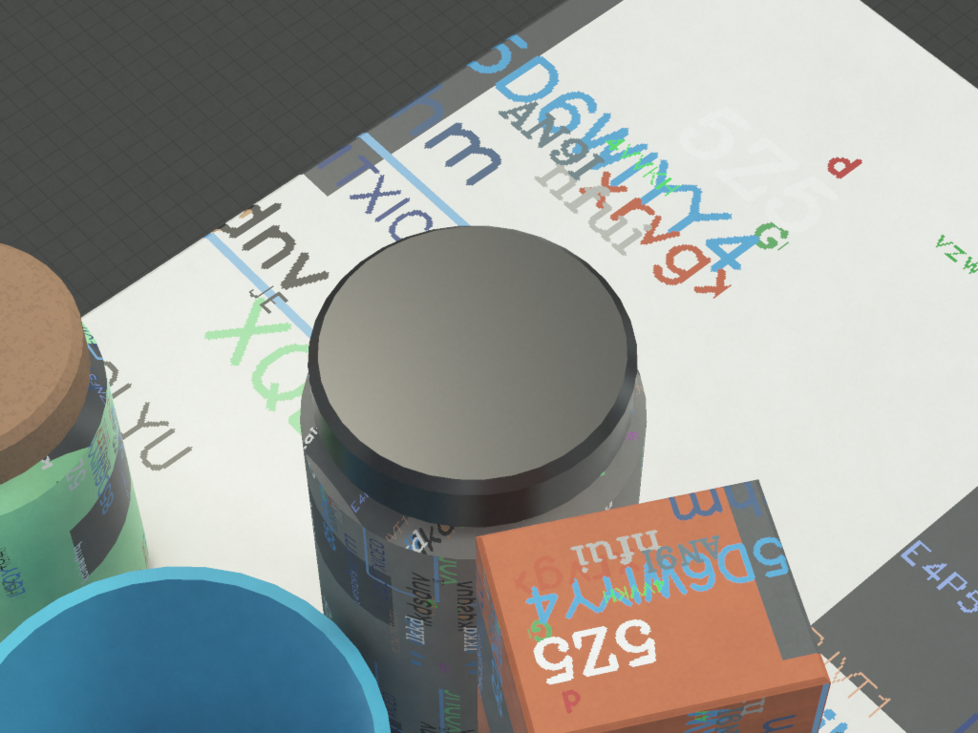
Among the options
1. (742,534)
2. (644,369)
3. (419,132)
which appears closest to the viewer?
(742,534)

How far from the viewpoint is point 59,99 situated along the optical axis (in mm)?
1479

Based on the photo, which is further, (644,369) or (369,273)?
(644,369)

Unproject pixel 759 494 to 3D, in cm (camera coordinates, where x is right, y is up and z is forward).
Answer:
(4.1, -1.9, 35.3)

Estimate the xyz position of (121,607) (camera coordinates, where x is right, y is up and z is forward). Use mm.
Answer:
(-74, -49, 474)

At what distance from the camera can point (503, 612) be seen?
0.342 meters

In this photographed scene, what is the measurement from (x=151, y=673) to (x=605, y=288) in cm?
13.8

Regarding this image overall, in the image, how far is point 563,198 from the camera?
636mm

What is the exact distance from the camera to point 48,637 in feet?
1.534

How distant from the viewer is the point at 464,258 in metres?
0.441

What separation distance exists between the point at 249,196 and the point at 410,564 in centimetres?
102.0

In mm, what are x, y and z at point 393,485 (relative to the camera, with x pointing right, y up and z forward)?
(-17, -21, 417)

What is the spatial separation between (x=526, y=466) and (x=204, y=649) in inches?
4.38

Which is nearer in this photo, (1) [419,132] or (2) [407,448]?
(2) [407,448]

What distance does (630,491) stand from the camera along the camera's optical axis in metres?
0.443

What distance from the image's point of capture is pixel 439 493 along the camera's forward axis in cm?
41.4

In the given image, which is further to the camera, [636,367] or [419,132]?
[419,132]

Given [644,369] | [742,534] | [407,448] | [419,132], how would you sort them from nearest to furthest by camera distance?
[742,534]
[407,448]
[644,369]
[419,132]

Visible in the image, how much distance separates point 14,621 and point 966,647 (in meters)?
0.222

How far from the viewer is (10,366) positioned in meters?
0.482

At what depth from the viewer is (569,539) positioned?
0.349 metres

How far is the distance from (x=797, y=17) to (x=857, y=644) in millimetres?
203

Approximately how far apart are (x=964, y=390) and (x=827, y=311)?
1.63 inches
